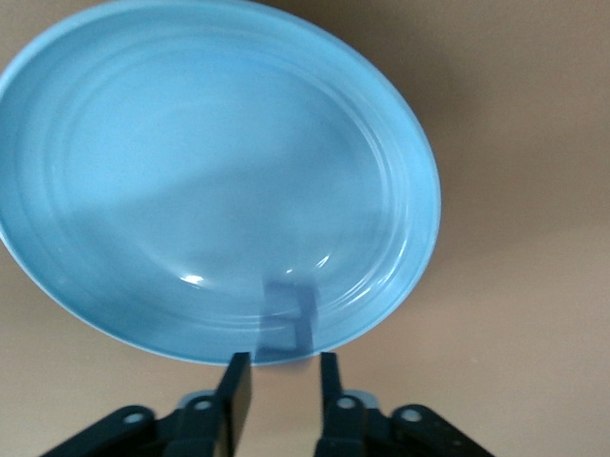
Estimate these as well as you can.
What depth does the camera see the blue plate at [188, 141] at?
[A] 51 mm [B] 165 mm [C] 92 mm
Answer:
[B]
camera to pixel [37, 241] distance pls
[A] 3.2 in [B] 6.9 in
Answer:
[B]
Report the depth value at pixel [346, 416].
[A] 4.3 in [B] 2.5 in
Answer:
[A]
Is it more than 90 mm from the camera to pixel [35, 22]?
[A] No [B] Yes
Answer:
[B]
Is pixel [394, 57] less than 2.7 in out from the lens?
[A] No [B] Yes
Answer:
[A]
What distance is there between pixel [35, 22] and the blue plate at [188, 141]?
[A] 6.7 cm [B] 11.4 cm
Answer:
[A]
